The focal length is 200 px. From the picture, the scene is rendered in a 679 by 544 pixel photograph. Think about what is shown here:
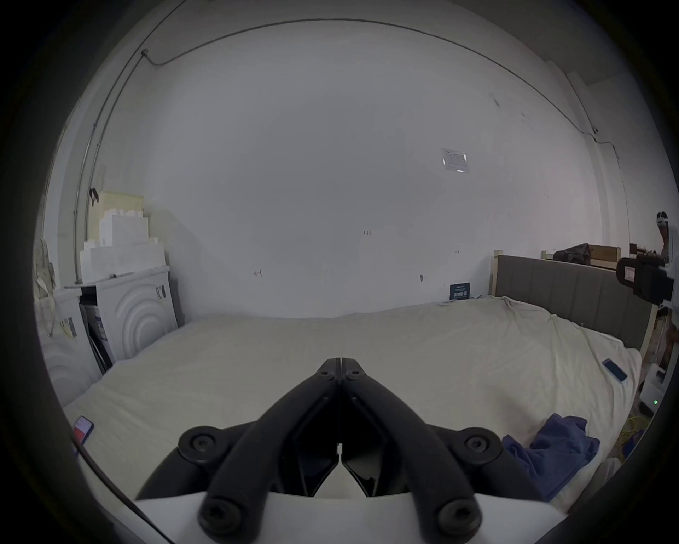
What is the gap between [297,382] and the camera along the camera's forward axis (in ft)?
1.713

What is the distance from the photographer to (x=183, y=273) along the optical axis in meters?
1.061

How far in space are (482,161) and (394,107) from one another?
0.759m

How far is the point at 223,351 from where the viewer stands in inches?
26.24

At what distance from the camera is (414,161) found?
3.533 ft

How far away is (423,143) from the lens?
1.062m

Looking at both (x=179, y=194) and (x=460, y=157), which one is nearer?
(x=179, y=194)

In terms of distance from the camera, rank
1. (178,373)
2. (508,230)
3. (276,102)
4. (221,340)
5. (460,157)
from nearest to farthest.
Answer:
(178,373) → (221,340) → (276,102) → (460,157) → (508,230)

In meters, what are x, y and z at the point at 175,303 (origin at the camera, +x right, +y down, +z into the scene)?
(-1.144, 0.213, 1.079)

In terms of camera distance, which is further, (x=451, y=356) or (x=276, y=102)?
(x=276, y=102)

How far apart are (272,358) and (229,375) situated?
171mm

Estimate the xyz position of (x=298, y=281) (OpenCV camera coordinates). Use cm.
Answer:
(-23.6, 4.7, 112.1)

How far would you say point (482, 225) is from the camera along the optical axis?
116.4 cm

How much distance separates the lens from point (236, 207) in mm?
1040

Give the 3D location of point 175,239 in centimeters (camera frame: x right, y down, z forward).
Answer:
(-108.9, -21.9, 102.8)

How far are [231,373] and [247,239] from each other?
76.8 cm

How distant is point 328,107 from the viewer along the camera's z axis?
98.8 cm

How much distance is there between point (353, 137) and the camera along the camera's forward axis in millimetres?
1032

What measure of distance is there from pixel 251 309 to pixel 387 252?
0.874 metres

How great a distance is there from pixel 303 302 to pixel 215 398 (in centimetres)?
76.3

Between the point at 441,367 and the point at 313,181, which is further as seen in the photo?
the point at 313,181

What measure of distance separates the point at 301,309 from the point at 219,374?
65.7 cm

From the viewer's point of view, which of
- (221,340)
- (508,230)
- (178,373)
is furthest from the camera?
(508,230)
